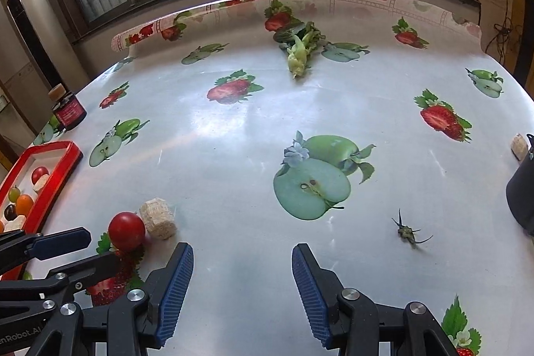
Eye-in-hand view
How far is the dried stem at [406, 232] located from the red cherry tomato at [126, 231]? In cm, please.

approx. 20.6cm

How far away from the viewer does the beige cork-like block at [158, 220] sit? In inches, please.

approx. 6.6in

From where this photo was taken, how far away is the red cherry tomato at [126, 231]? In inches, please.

approx. 6.6in

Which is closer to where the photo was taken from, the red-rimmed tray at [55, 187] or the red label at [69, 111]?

the red-rimmed tray

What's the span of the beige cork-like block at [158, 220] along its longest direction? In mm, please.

approx. 33mm

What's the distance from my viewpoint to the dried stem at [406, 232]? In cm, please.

approx. 13.9cm

